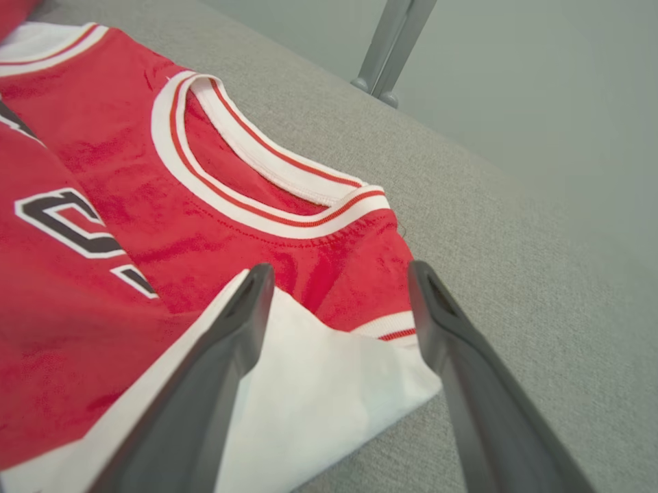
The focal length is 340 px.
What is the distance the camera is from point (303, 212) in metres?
0.197

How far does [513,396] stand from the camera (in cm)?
6.4

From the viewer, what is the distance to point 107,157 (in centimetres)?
17.3

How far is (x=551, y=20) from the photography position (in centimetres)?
50.0

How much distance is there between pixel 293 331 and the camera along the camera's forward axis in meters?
0.136

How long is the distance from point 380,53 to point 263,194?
541 millimetres

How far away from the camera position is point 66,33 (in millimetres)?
215

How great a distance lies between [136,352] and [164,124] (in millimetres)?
139

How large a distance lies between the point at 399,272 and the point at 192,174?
0.123m

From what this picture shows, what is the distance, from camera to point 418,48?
587 millimetres

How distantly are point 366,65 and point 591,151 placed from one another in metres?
0.446

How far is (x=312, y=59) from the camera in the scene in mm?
651

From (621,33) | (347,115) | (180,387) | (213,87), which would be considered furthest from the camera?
(621,33)

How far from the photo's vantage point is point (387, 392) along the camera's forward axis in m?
0.114

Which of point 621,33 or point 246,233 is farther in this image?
point 621,33

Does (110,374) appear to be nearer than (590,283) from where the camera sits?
Yes

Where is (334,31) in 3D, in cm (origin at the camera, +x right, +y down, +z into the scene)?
(1.1, -39.1, 60.5)

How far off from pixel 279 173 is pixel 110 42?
152mm

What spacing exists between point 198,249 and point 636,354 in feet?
1.036

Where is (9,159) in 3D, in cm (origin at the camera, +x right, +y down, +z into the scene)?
(-13.6, -3.7, 13.8)

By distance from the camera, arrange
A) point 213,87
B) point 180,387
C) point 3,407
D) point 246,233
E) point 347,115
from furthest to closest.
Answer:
point 347,115, point 213,87, point 246,233, point 3,407, point 180,387

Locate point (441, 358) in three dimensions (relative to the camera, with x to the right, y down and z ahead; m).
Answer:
(0.027, 0.027, 0.081)

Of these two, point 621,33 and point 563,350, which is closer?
point 563,350
